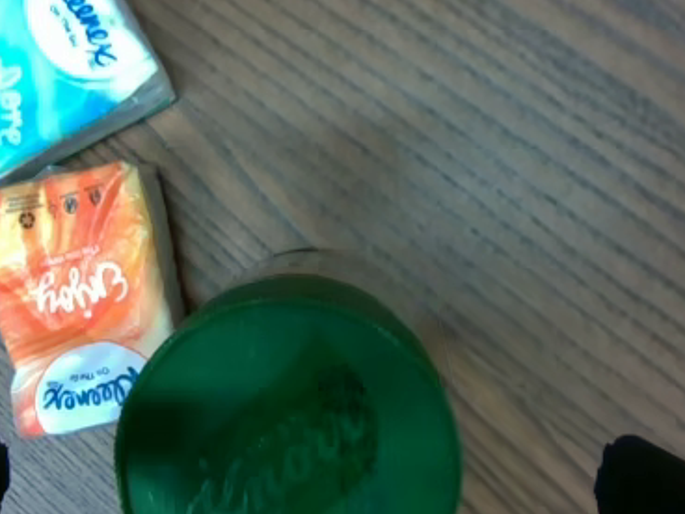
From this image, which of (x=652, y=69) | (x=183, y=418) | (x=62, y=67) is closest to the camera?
(x=183, y=418)

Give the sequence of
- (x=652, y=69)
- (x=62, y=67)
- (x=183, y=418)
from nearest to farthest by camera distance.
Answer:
(x=183, y=418)
(x=62, y=67)
(x=652, y=69)

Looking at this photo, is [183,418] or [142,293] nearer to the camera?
[183,418]

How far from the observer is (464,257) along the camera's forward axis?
19.6 centimetres

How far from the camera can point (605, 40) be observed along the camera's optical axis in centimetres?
19.0

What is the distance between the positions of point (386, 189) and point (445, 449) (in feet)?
0.326

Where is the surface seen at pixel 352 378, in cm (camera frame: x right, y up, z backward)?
(0.2, -2.2, -11.2)

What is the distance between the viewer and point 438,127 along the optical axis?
19.2 centimetres

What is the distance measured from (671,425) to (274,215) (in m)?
0.145

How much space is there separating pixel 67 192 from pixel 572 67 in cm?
15.7

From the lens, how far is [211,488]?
115 mm

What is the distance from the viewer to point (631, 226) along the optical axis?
0.195m

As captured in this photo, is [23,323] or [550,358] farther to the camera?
[550,358]

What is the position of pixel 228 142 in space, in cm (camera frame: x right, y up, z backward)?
(-3.7, 3.7, -19.3)

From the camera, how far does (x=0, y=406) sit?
0.201 meters

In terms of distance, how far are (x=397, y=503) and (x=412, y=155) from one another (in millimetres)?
112

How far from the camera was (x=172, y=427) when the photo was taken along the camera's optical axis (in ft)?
0.373

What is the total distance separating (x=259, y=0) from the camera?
0.188 m

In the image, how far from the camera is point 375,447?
11.3 centimetres

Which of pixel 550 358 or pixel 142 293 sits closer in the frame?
pixel 142 293

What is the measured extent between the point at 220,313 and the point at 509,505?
0.140 metres

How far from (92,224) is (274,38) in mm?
81

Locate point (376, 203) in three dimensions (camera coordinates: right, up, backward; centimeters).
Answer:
(1.1, 1.7, -19.4)
